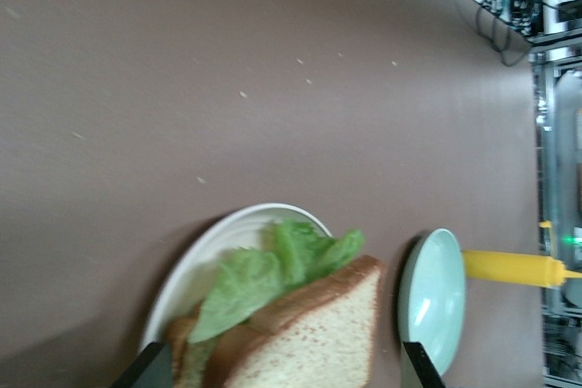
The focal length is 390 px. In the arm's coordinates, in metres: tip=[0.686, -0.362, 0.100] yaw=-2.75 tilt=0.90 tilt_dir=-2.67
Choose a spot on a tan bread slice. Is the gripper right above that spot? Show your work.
Tan bread slice: pixel (278, 369)
Going straight down, the gripper lands at: (163, 309)
Offset right in the image: about 0.034 m
Offset up in the image: about -0.031 m
Image right, in the arm's axes = (cos(yaw), sin(yaw)) = (cos(-2.75), sin(-2.75)) = (-0.924, -0.382)
Image up, in the arm's axes = (-sin(yaw), cos(yaw)) = (0.382, -0.924)
Move = offset right * image right + offset up * image up = 0.034 * (-0.924, -0.382) + (-0.031) * (0.382, -0.924) = (-0.043, 0.016) m
Target = tip + move = (0.686, -0.362) + (-0.043, 0.016) = (0.643, -0.346) m
Length of the move = sqrt((-0.043)^2 + 0.016^2) = 0.046 m
Lined up (within 0.02 m)? 0.046 >= 0.02, so no
